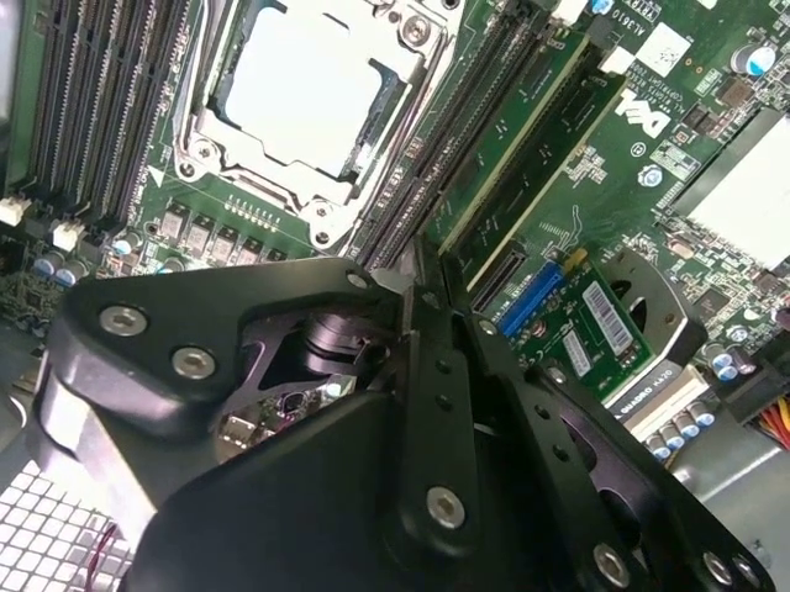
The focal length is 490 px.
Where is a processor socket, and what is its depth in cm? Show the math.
Position in the image: (319, 91)
Edges: (218, 36), (406, 134)
Apparent span = √((406 − 218)² + (134 − 36)²) = 212 px
Real span ≈ 6.8 cm
Depth = focal length × real span / apparent span = 490 × 6.8 / 212 = 15.7 cm
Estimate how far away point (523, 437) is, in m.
0.087
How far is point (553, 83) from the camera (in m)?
0.142
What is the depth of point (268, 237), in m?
0.196
